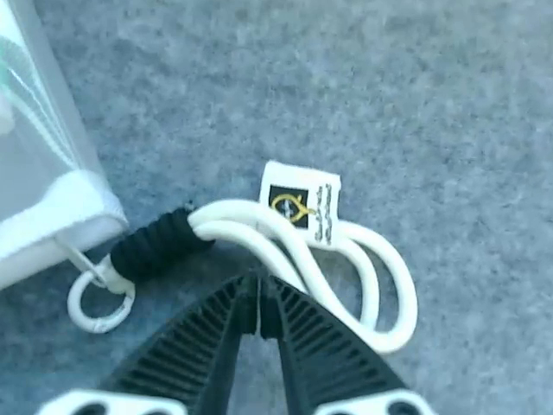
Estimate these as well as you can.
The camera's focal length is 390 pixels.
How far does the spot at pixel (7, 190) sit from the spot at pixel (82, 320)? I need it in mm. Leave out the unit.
57
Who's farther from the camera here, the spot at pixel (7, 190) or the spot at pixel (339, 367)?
spot at pixel (7, 190)
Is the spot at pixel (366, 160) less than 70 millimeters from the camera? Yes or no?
No.
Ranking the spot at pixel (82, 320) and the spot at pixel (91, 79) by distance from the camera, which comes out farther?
spot at pixel (91, 79)
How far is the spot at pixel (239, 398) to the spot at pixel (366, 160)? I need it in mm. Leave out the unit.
103
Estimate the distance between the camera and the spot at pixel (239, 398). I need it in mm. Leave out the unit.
143
